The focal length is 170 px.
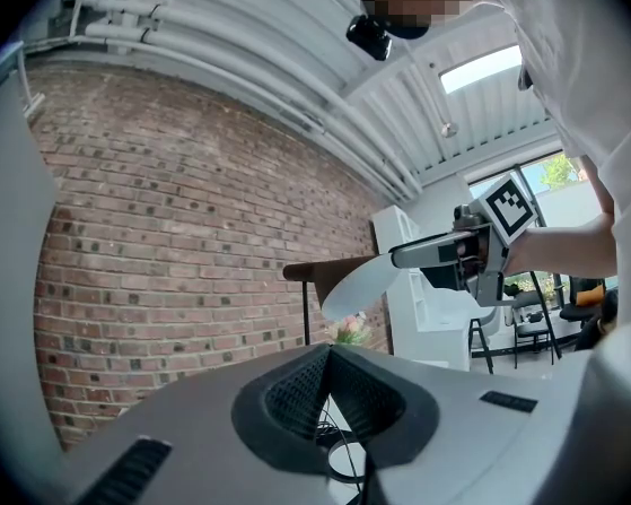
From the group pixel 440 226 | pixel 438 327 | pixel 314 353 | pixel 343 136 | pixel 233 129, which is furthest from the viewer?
pixel 440 226

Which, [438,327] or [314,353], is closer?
[314,353]

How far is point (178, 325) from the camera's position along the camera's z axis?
525mm

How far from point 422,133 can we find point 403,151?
1.222 feet

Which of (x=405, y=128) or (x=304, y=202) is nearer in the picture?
(x=304, y=202)

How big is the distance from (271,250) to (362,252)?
89.3 cm

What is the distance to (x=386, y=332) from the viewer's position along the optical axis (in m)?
1.413

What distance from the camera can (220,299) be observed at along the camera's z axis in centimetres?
66.3

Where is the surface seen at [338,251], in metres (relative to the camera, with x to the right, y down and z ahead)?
(0.168, -0.009, 1.263)

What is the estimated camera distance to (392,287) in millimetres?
1424

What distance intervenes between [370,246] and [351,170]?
93.3 centimetres

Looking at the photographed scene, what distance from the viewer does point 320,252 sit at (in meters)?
1.133

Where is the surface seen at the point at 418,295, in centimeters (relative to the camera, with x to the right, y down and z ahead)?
(92.8, 38.4, 136.2)

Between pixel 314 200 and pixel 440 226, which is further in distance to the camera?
pixel 440 226

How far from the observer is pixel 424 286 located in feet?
6.725

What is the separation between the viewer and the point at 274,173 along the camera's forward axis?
1.057 metres

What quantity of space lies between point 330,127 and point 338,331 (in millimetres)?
1637

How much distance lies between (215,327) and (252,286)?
24.4 cm

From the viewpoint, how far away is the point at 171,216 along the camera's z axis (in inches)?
23.77

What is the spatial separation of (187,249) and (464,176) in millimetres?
3296

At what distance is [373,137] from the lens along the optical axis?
1.457 metres

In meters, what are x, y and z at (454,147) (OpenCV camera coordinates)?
(2.052, -1.625, 1.894)

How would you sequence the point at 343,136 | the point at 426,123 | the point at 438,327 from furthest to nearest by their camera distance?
the point at 426,123
the point at 343,136
the point at 438,327
